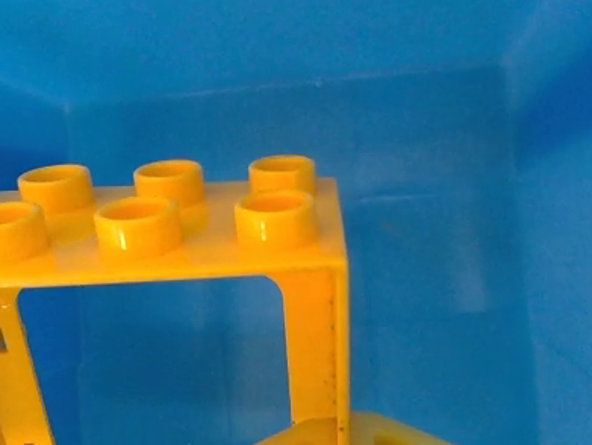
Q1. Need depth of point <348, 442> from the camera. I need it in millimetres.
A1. Approx. 74 mm

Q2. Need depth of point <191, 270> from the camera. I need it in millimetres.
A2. Approx. 61 mm

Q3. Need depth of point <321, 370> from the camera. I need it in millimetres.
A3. Approx. 97 mm

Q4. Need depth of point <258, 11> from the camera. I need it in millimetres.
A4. Approx. 122 mm

